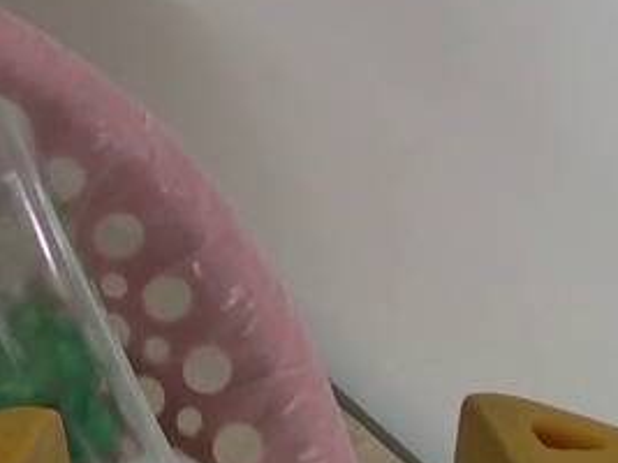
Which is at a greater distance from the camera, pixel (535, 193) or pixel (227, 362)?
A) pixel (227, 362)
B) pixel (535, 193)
B
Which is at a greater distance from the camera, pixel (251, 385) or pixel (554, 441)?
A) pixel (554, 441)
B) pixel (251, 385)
B
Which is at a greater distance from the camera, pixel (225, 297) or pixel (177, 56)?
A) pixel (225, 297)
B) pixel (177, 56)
B
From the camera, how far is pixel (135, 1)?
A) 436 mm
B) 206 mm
A
